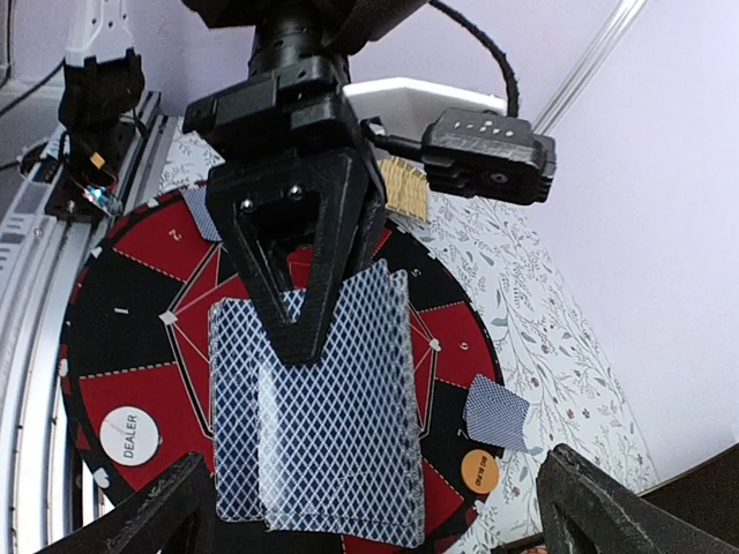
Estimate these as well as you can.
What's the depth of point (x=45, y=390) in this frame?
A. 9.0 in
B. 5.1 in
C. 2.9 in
A

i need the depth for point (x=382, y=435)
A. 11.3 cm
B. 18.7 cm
A

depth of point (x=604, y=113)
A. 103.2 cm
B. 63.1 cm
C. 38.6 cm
B

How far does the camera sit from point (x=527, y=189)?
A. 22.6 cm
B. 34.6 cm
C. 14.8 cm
C

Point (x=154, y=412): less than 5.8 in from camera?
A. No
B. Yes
A

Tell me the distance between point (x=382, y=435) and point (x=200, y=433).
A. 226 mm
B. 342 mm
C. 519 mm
A

